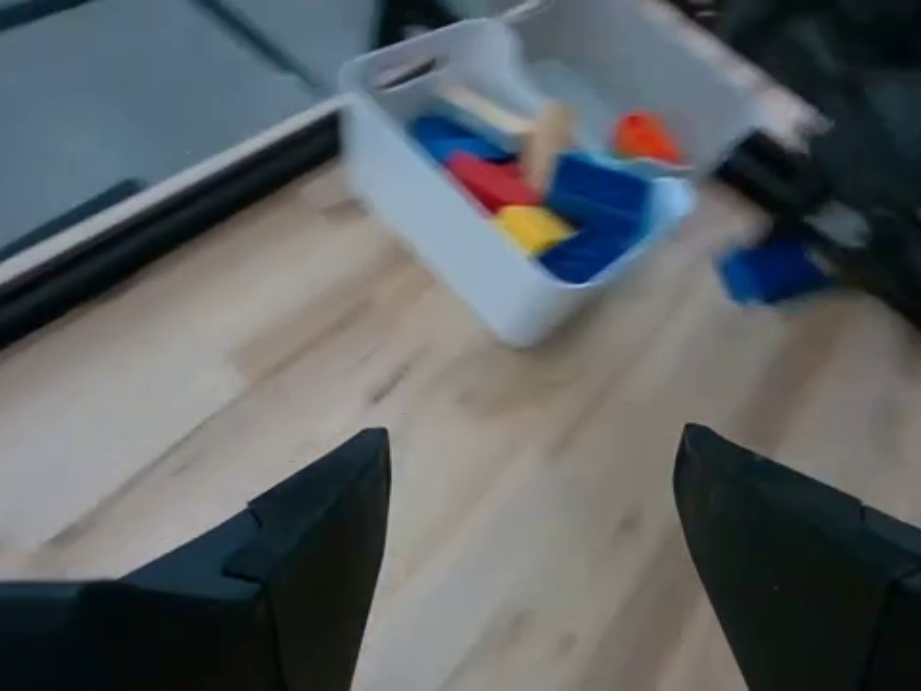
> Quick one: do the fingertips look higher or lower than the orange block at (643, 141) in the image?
lower
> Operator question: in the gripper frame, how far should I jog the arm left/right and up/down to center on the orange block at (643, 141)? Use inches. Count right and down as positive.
(4.9, -1.7)
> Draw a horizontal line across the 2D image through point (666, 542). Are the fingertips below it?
no
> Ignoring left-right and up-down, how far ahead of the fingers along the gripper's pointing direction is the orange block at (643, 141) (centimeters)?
42.0
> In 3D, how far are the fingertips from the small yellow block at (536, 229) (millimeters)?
260
